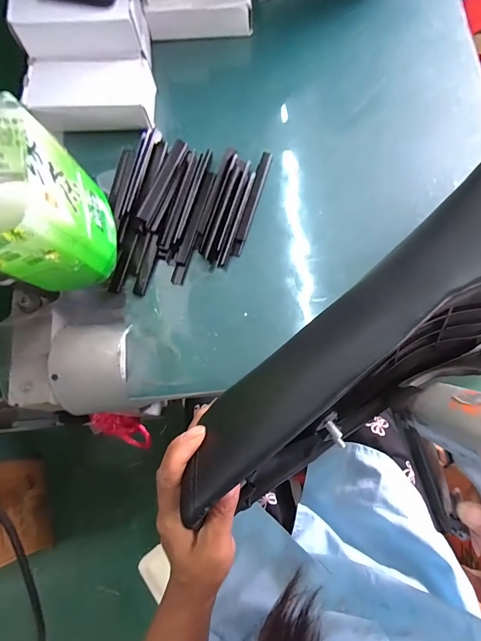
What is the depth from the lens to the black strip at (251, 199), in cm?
36.1
